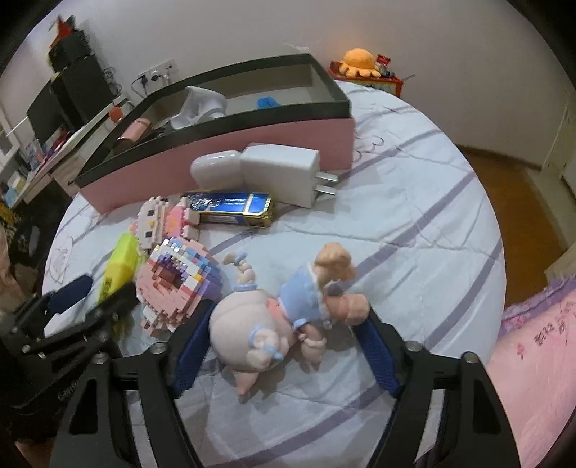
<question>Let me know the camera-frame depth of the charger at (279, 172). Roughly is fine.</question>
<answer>14 cm</answer>
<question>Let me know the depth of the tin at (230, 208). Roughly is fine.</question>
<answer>15 cm</answer>
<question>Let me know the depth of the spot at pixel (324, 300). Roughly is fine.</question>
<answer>9 cm</answer>
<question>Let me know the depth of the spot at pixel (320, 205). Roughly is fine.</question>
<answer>15 cm</answer>
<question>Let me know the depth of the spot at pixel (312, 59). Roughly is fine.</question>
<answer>23 cm</answer>
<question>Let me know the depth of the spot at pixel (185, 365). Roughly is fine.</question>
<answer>7 cm</answer>
